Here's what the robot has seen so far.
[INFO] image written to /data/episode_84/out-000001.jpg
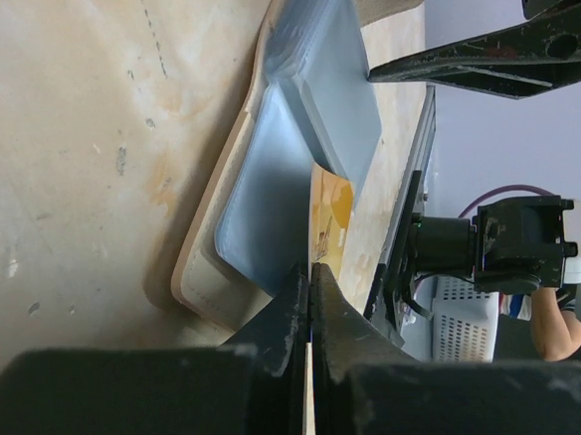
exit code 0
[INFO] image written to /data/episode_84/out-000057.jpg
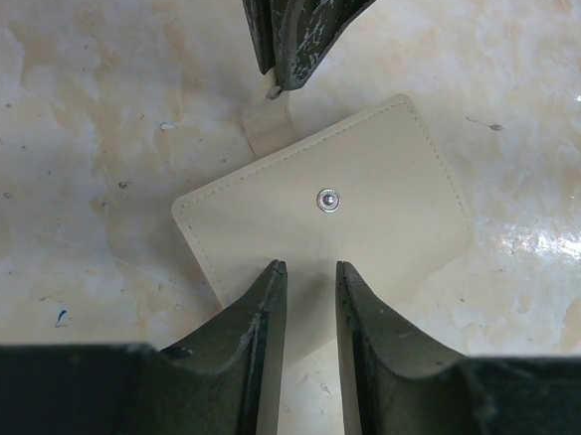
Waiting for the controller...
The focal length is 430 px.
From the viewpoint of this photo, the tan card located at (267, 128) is 189 mm away.
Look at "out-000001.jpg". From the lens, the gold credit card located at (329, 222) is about 163 mm away.
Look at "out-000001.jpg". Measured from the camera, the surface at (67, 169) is 84 mm away.
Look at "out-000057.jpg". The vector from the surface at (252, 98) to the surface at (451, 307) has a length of 131 mm.
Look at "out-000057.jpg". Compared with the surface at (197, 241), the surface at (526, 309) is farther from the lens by 50 mm.
